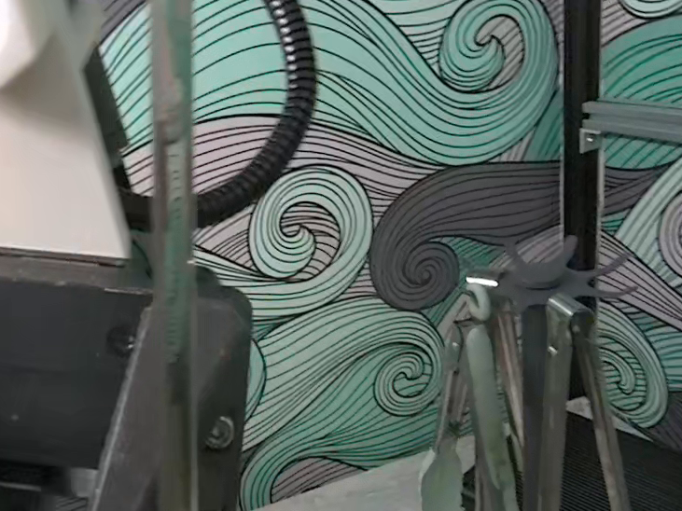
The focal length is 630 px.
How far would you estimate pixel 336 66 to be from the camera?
80.3 centimetres

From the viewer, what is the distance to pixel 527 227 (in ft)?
3.22

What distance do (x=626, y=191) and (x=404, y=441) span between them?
0.43 meters

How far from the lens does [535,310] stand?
0.42 metres

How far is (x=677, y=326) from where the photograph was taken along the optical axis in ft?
2.91

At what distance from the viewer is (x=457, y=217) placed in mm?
932

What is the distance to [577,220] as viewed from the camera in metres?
0.96

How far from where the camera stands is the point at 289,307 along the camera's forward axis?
2.821 feet

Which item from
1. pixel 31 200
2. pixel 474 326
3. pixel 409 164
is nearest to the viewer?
pixel 31 200

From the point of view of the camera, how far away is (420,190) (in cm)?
89.6

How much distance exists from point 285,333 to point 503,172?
0.35 metres

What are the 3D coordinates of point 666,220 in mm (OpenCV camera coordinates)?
(365, -34, 875)

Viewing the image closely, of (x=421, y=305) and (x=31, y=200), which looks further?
(x=421, y=305)

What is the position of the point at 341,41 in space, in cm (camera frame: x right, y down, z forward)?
(-0.9, -23.7, 79.7)

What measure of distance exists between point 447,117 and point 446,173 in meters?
0.07

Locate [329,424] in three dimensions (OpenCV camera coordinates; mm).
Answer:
(-22, 233, 939)

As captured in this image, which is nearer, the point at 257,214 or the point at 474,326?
the point at 474,326

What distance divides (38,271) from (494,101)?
0.83m

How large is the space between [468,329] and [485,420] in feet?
0.18

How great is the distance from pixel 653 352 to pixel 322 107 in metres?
0.52

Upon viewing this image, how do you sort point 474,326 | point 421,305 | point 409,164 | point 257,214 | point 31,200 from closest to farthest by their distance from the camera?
point 31,200 < point 474,326 < point 257,214 < point 409,164 < point 421,305

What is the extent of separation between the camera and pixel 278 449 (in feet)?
3.00

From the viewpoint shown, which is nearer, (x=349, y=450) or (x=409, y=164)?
(x=409, y=164)
